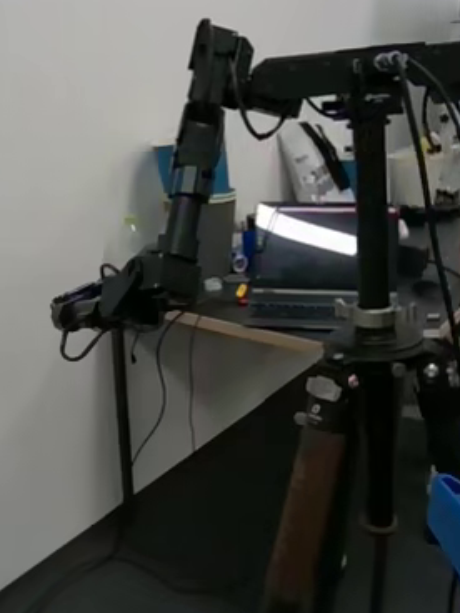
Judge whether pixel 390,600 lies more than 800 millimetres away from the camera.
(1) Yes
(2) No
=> 1
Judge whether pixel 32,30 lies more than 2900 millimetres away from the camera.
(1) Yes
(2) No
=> 2
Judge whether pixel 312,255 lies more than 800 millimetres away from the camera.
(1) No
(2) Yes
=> 2
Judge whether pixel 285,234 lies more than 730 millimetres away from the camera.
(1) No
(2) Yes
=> 2
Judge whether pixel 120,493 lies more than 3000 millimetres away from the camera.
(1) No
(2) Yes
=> 1
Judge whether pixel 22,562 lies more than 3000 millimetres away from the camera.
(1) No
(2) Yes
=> 1
